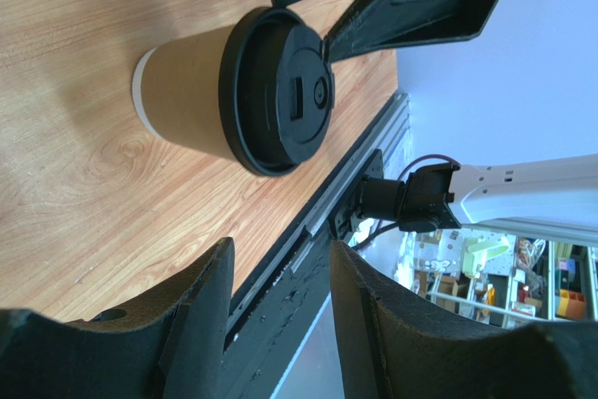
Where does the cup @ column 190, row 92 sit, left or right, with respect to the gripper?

Left, I think.

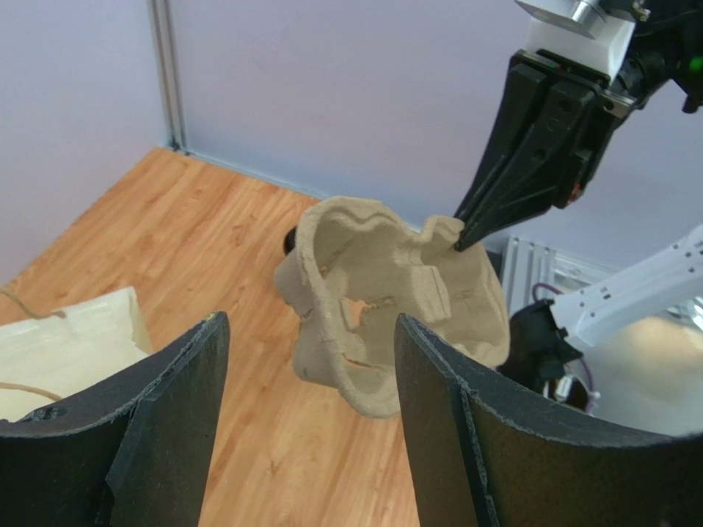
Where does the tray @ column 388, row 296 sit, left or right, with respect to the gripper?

Right, I think.

